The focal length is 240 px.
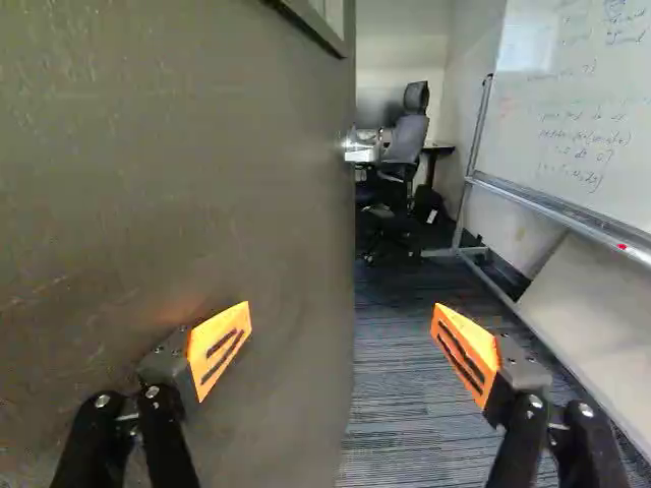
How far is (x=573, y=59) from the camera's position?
35.15 inches

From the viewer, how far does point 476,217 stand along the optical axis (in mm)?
2104

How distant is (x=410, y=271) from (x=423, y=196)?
1.308m

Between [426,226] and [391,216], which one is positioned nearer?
[391,216]

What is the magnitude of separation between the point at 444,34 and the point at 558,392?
3.112 metres

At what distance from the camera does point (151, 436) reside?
0.087m

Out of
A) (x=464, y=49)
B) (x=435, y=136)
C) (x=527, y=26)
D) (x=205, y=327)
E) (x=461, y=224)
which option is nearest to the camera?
(x=205, y=327)

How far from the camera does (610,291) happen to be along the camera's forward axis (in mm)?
950

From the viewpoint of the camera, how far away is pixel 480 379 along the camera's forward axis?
0.405ft

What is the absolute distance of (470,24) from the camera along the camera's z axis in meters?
2.019

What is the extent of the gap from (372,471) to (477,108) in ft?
8.313

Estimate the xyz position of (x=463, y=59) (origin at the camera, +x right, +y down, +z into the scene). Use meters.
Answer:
(1.174, -1.778, 2.173)

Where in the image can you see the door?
(183, 182)

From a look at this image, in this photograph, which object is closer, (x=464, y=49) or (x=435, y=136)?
(x=464, y=49)

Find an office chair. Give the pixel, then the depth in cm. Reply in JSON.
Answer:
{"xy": [406, 141], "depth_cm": 182.0}

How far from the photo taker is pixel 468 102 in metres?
2.133

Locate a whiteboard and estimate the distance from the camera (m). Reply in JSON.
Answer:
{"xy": [570, 113], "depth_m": 0.930}

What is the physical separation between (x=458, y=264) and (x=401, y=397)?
1207 millimetres

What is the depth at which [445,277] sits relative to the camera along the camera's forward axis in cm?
176.2

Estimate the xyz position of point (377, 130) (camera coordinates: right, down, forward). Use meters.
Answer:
(0.479, -1.372, 2.686)
